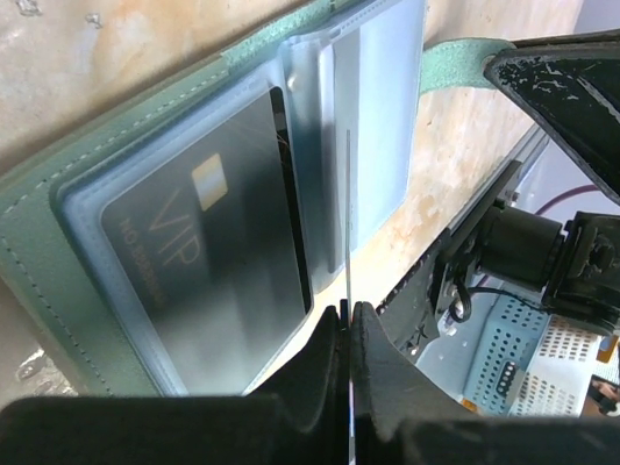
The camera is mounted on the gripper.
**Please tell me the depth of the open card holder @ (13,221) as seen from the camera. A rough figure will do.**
The depth is 8 centimeters.

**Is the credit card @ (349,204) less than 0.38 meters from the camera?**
Yes

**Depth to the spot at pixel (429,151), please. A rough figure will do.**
The spot at pixel (429,151) sits about 26 centimeters away.

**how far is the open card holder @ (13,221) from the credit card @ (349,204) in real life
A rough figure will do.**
Just about 11 centimeters.

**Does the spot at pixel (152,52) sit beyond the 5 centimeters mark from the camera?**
Yes

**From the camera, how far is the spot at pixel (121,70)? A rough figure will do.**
The spot at pixel (121,70) sits about 10 centimeters away.

